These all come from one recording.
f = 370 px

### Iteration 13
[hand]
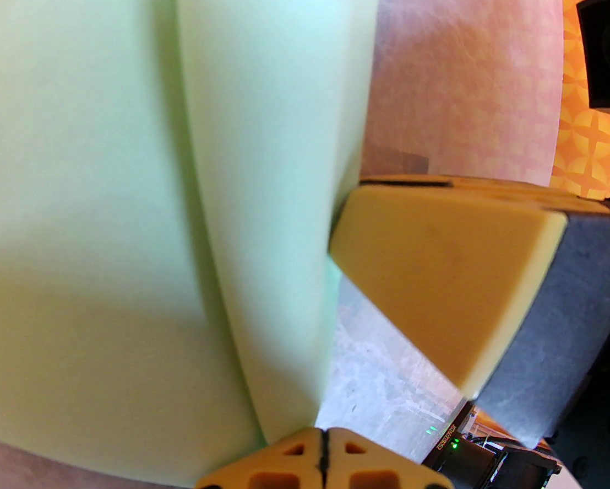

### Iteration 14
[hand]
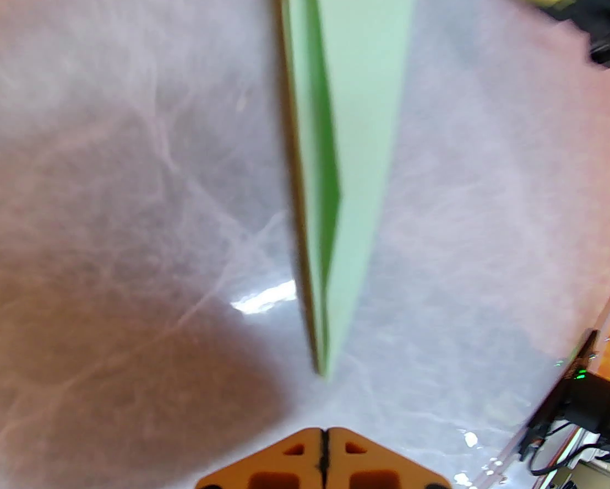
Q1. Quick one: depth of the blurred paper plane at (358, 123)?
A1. Roughly 8.8 cm from the viewpoint.

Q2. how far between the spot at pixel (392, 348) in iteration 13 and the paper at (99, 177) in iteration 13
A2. It's about 11.2 cm.

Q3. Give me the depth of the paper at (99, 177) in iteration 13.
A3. 3.9 cm, roughly.

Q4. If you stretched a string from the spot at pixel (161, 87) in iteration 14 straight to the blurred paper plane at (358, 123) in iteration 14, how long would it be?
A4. My estimate is 4.8 cm.

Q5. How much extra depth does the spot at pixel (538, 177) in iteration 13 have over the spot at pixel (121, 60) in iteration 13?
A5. That's about 25.8 cm.

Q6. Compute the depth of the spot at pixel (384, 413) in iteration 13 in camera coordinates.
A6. That's 14.5 cm.

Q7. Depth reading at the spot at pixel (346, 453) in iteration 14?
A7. Roughly 7.3 cm.

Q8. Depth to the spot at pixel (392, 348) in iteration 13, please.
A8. 12.5 cm.

